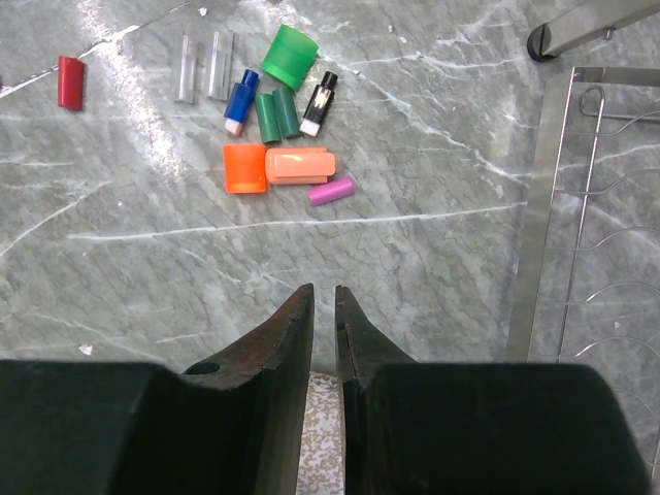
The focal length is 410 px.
Comparing how far the spot at (644, 418) and the spot at (102, 120) are from the camera, the farther is the spot at (644, 418).
The camera sees the spot at (196, 114) at a depth of 26.7 cm.
Between the spot at (134, 330) and the spot at (102, 120), the distance is 14.5 cm.
The spot at (236, 243) sits 28.1 cm from the camera.
The estimated depth of the spot at (134, 330) from the camera is 28.7 cm.
